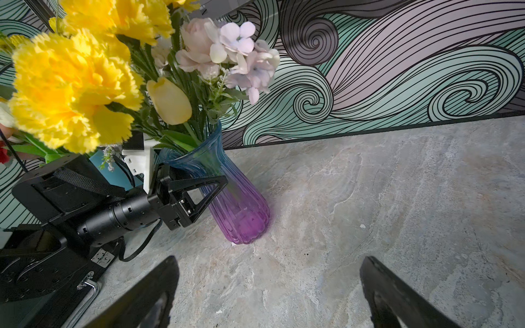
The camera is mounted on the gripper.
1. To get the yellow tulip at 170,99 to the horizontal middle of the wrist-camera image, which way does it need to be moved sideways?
right
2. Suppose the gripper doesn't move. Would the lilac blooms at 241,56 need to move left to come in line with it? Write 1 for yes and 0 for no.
0
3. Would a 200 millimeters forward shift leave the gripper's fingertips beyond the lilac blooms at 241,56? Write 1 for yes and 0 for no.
1
